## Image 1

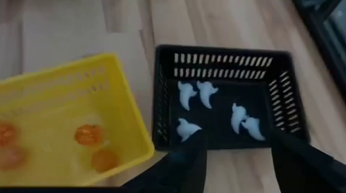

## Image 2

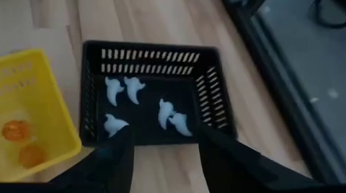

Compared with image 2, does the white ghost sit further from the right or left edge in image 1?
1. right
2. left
2
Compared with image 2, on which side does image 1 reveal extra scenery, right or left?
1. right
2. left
2
